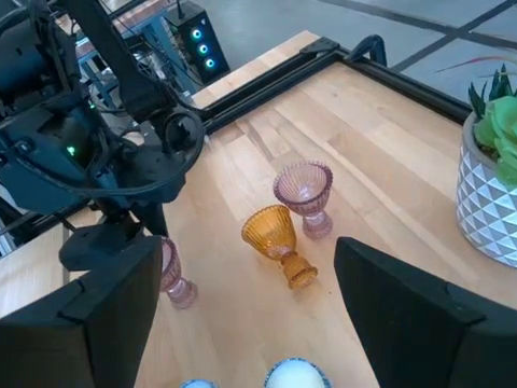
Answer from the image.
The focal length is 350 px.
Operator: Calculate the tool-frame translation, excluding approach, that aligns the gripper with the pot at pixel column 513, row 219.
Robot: 239 mm to the right, then 69 mm down
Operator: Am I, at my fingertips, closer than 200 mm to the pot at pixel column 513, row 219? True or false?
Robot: false
